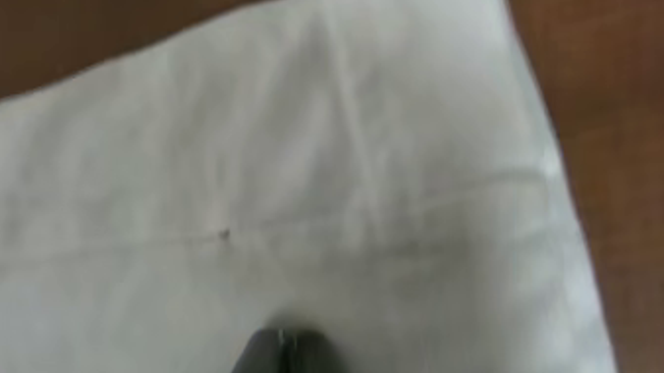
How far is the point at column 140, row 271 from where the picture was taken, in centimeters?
About 10.7 cm.
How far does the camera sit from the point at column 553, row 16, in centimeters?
The point at column 553, row 16 sits about 9.9 cm away.
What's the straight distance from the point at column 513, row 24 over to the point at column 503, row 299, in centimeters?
Looks like 4.2 cm.
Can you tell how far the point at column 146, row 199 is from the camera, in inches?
Around 4.2 in.
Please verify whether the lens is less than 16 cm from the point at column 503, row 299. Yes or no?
Yes.
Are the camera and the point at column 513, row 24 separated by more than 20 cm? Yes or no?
No.
